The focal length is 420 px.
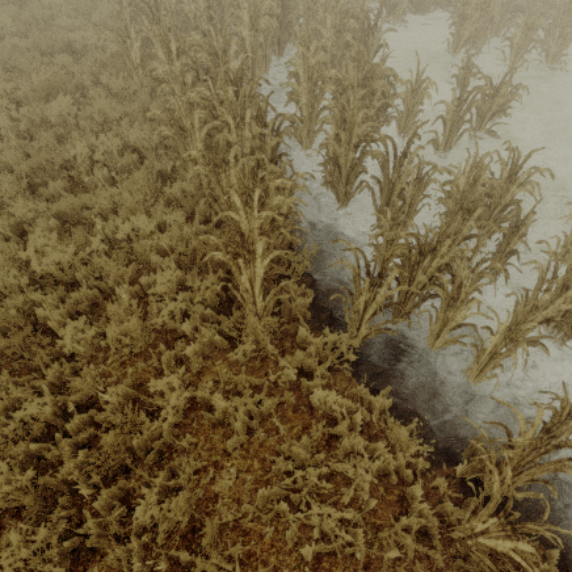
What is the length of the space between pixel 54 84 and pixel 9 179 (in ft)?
9.47

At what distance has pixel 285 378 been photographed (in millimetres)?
5256

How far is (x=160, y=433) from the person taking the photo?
475 centimetres

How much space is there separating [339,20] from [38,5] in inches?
293

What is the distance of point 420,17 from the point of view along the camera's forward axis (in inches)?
471

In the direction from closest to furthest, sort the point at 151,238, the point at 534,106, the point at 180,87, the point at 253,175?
1. the point at 253,175
2. the point at 151,238
3. the point at 180,87
4. the point at 534,106

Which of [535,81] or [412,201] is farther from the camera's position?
[535,81]

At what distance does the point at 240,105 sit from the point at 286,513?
206 inches

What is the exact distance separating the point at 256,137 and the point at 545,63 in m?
9.08

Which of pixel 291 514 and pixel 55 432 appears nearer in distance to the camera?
pixel 291 514

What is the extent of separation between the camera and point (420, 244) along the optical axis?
14.9ft

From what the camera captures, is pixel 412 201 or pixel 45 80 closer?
pixel 412 201

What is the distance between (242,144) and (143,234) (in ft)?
6.56

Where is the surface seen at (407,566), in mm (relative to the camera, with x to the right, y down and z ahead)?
(1212, 2783, 3929)

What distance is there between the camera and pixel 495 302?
609 centimetres

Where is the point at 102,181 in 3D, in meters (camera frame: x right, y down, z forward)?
(-2.85, -1.62, 7.01)

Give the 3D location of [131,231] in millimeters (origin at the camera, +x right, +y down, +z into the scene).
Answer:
(-2232, -775, 6453)

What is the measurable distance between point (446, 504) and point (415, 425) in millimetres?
888

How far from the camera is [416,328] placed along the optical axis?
576cm

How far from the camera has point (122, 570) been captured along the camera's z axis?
412cm

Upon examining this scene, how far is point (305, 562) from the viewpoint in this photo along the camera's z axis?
4.03 m

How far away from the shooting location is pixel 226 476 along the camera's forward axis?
4490 millimetres

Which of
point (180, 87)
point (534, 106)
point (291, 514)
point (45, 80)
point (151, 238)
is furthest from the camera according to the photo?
point (534, 106)
